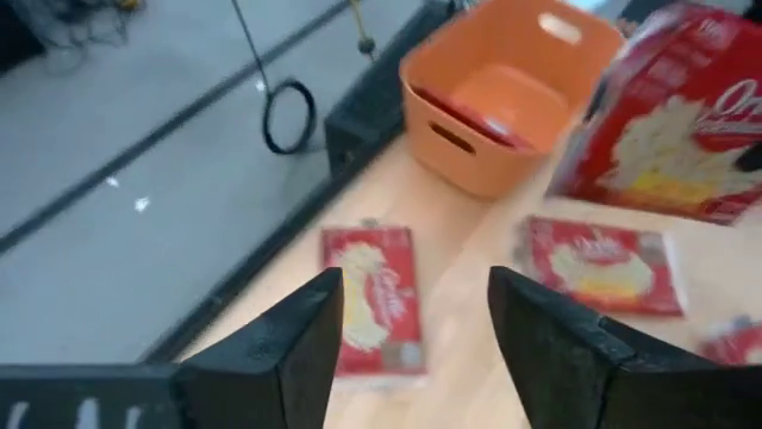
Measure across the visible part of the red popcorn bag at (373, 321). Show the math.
Actual span ≈ 15.7 cm
Opposite edges: (364, 227), (379, 375)
Span in the image = √((379 − 364)² + (375 − 227)²) = 149 px
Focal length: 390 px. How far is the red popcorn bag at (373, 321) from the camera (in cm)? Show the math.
Distance from the camera = focal length × actual span ÷ span in the image = 390 × 15.7 ÷ 149 = 41.1 cm
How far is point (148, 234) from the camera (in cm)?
135.9
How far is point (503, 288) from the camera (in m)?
0.094
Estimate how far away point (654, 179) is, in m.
0.208
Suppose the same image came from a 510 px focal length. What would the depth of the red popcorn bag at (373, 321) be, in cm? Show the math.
Distance from the camera = focal length × actual span ÷ span in the image = 510 × 15.7 ÷ 149 = 53.7 cm
